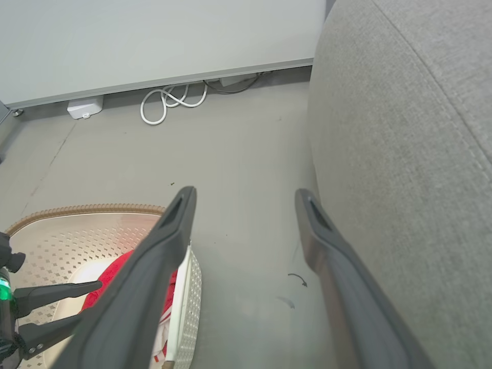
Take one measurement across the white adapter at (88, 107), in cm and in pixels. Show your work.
Actual span ≈ 10.0 cm
Edges: (68, 111), (102, 105)
Span in the image = √((102 − 68)² + (111 − 105)²) = 35 px
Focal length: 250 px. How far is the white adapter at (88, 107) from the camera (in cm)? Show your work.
Distance = focal length × actual span / span in the image = 250 × 10.0 / 35 = 71.4 cm
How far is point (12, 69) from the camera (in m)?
0.620
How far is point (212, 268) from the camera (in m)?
0.437
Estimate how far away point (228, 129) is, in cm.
63.5
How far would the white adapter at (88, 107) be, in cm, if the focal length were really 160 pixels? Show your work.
Distance = focal length × actual span / span in the image = 160 × 10.0 / 35 = 45.7 cm
